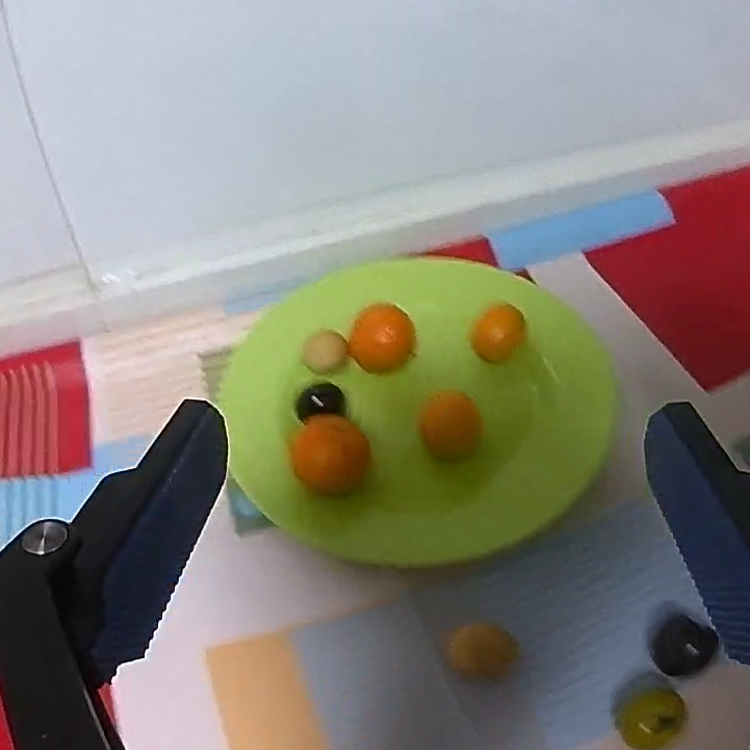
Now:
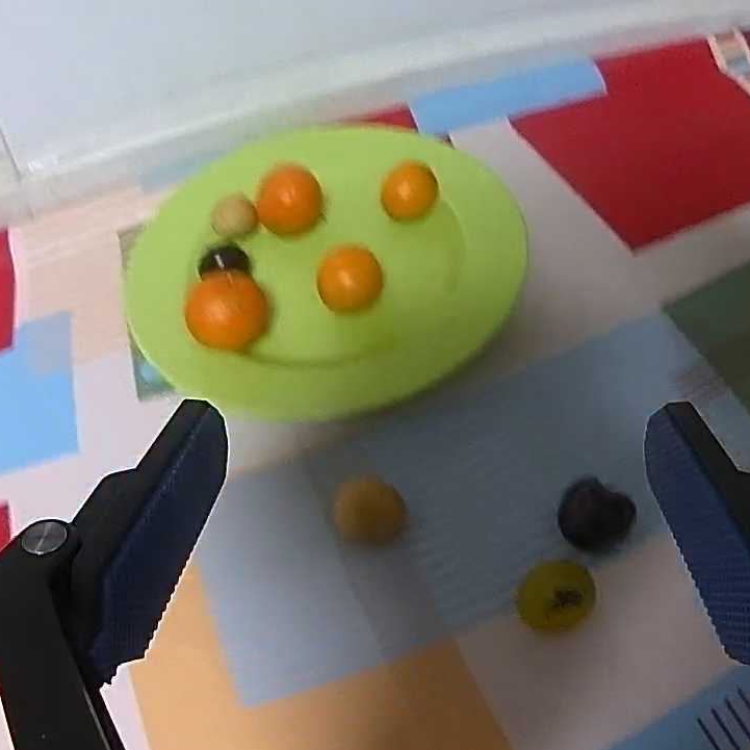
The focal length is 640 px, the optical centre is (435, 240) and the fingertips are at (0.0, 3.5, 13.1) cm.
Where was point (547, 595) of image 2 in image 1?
[646, 720]
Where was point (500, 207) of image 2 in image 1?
[585, 348]
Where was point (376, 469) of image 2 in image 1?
[485, 613]
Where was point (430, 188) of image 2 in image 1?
[519, 330]
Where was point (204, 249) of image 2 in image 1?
[298, 386]
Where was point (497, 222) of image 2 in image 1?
[583, 364]
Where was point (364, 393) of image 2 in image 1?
[470, 540]
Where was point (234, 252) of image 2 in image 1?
[330, 391]
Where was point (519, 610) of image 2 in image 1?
[619, 732]
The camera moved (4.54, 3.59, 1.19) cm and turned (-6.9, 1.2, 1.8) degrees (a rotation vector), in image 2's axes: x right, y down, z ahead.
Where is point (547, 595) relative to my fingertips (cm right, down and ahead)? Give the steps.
Same point in image 1: (646, 720)
Lens distortion: too large to triangulate
Estimated depth ≈ 19.3 cm
Right of the camera ≈ 3.9 cm
Down from the camera ≈ 12.2 cm
From the fingertips = (right, down, depth) - fingertips = (3.9, 12.2, 19.3) - (0.0, 3.5, 13.1) = (3.9, 8.7, 6.2) cm
Between the fingers? no
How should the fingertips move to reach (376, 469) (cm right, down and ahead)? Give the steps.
Same point in image 1: (485, 613)
Lens distortion: too large to triangulate
Estimated depth ≈ 25.9 cm
Right of the camera ≈ -2.5 cm
Down from the camera ≈ 9.8 cm
From the fingertips = (right, down, depth) - fingertips = (-2.5, 9.8, 25.9) - (0.0, 3.5, 13.1) = (-2.5, 6.3, 12.8) cm
Between the fingers? no
